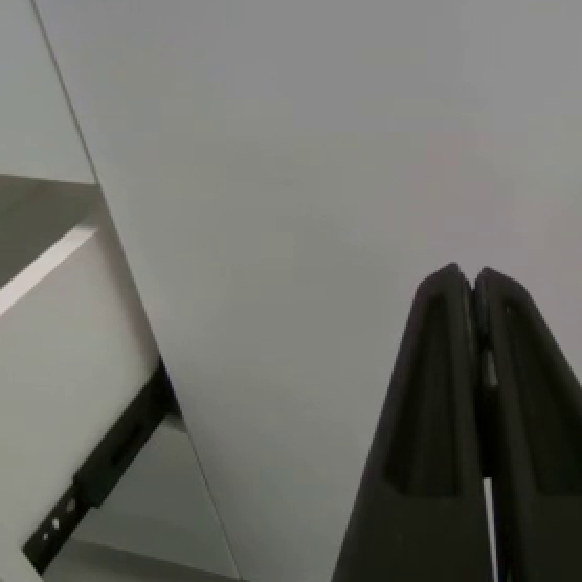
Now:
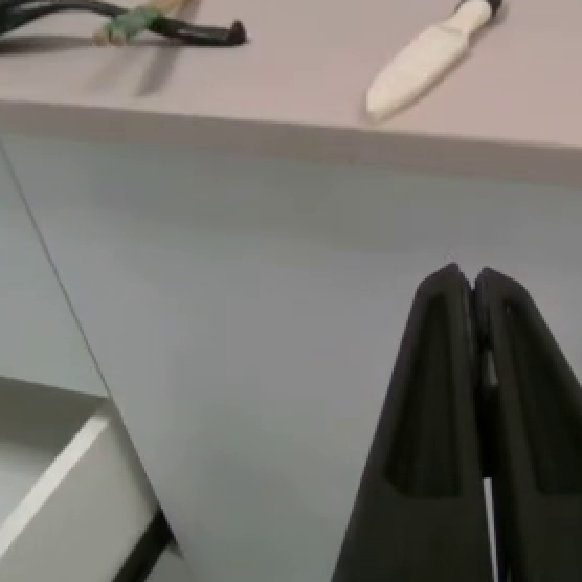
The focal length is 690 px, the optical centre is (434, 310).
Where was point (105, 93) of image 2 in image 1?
out of view
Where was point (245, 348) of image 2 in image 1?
[274, 64]
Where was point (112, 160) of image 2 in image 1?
out of view
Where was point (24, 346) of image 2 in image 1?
out of view
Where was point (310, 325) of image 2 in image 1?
[365, 5]
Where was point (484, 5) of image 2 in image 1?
out of view
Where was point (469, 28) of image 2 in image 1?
out of view
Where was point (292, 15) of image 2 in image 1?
out of view
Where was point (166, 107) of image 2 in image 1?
out of view
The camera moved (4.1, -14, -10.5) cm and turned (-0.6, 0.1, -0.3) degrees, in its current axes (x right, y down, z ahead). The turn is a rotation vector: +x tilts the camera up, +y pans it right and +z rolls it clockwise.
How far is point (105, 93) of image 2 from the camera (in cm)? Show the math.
Match in image 1: out of view, so can't triangulate
Depth ≈ 33.6 cm
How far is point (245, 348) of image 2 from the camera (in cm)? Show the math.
Match in image 1: (274, 64)
Lens distortion: small
With the camera's turn undone = (274, 64) rotated by (0.6, -0.1, 0.3) degrees = (273, 55)
Disparity in y = 55 - 348 = -293 px
Pixels from centre = 55 - 310 = -255 px
Depth = (focal length × move down - pixels from centre × move ahead) / disparity = (690 × (-14) - (-255) × (-10.5)) / (-293) = (-9660 - 2677.5) / (-293) = -12337.5 / (-293) = 42.1 cm
